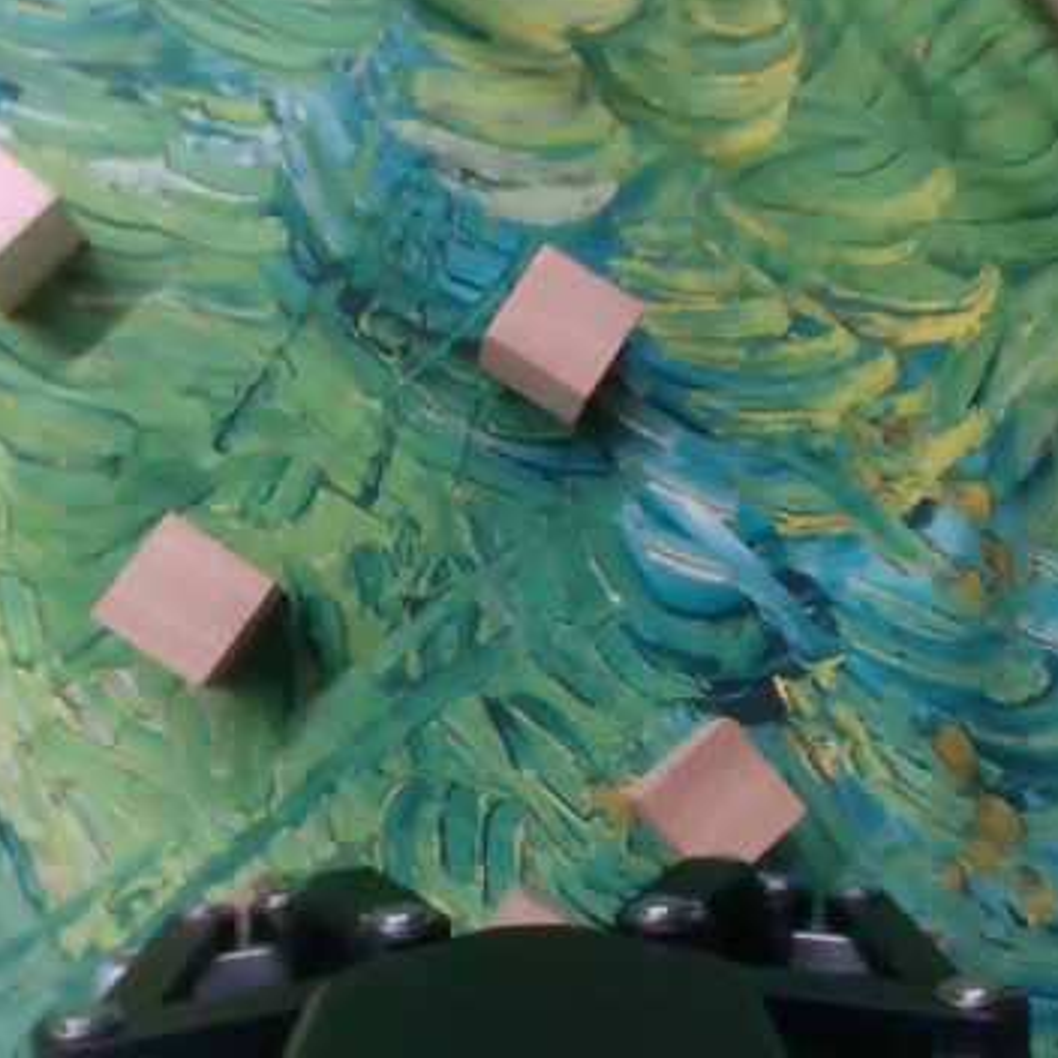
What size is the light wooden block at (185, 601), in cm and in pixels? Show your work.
Actual size ~ 3.1 cm
Opposite edges: (132, 562), (242, 642)
Size in the image = sqrt((242 - 132)**2 + (642 - 562)**2) = 136 px
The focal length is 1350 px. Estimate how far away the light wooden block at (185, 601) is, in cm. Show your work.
Distance from the camera = focal length * actual size / size in the image = 1350 * 3.1 / 136 = 30.8 cm
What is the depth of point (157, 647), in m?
0.311
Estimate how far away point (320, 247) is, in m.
0.361
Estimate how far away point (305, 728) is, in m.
0.339
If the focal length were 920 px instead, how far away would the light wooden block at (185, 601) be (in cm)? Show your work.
Distance from the camera = focal length * actual size / size in the image = 920 * 3.1 / 136 = 21.0 cm
